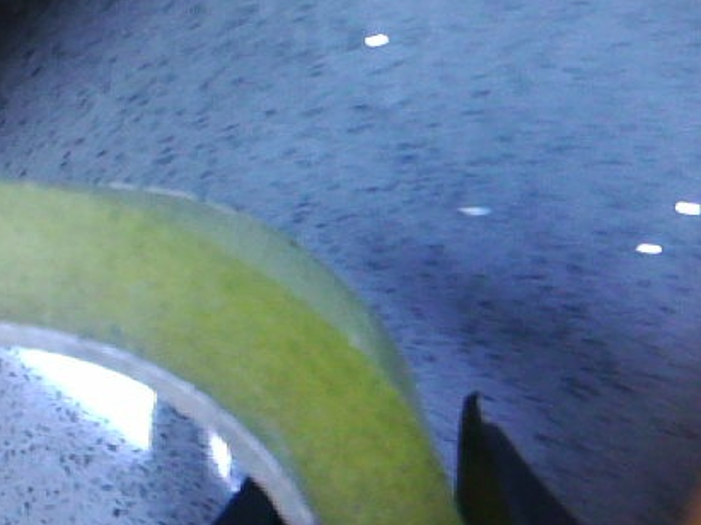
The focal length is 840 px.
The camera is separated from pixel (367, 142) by 25.7 cm.
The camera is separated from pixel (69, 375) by 24.7 cm.
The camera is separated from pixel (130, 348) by 8.7 cm.
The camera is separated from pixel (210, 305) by 8.7 cm.
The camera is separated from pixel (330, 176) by 25.6 cm.
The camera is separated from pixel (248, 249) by 9.6 cm.
